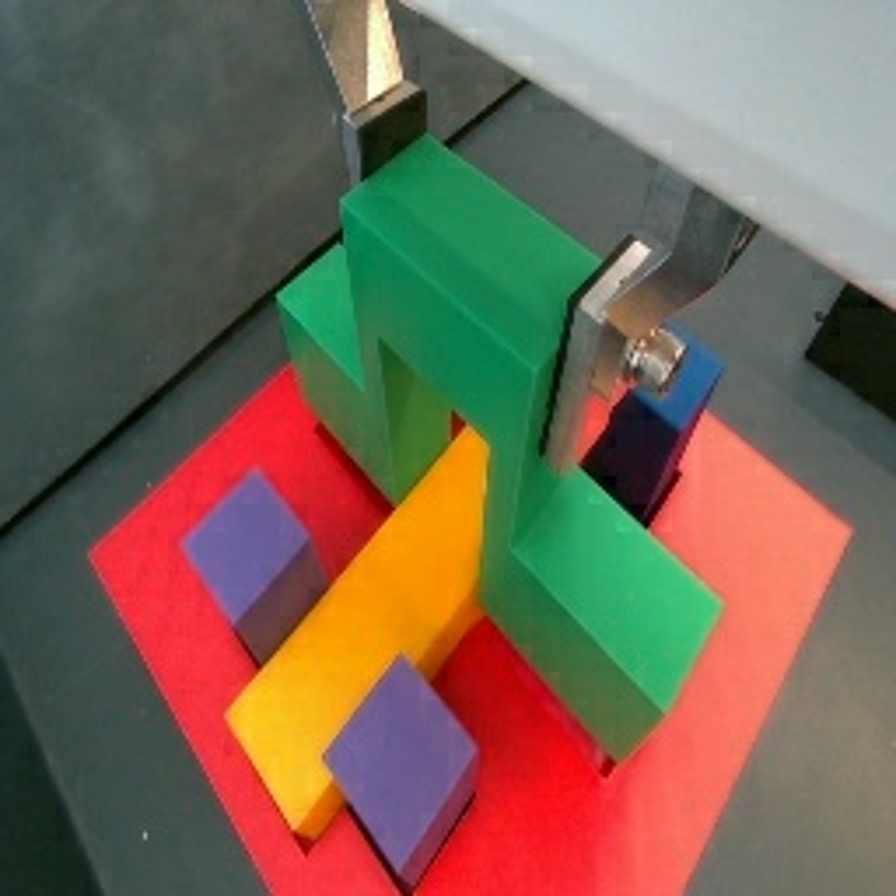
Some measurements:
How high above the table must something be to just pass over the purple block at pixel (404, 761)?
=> 10.9 cm
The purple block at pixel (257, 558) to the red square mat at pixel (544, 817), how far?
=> 11.6 cm
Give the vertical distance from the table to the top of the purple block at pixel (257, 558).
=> 10.9 cm
